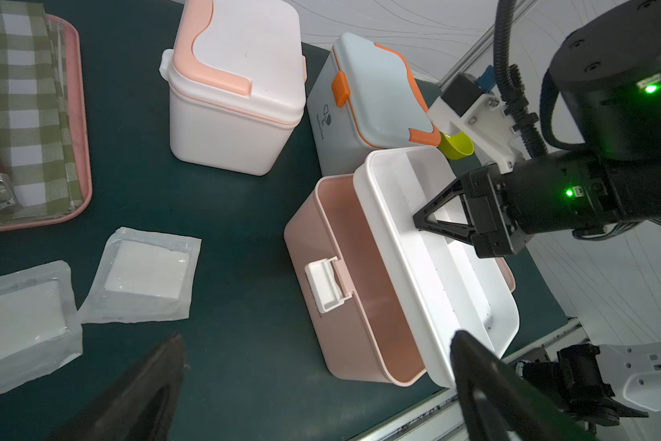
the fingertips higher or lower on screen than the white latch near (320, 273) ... lower
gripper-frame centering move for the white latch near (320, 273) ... right 0.3 cm, down 9.7 cm
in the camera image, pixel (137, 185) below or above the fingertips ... above
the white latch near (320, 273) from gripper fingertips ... 17.8 cm
